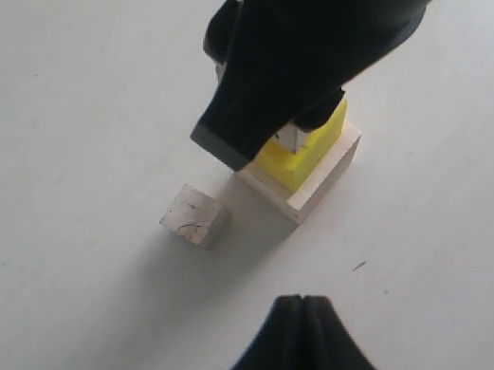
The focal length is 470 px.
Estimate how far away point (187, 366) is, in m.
0.402
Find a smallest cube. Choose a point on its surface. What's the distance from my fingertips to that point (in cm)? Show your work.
Where the fingertips would meet: at (308, 330), depth ≈ 12.0 cm
Smallest cube: at (194, 215), depth ≈ 38.7 cm
Forward = object depth − fingertip depth = 38.7 − 12.0 = 26.7 cm
Right of the fingertips ≈ -9.0 cm
Down from the fingertips ≈ -2.4 cm
Total distance = √(forward² + right² + down²) = √(26.7² + (-9.0)² + (-2.4)²) = 28.3 cm
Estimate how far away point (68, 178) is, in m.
0.432
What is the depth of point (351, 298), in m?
0.411
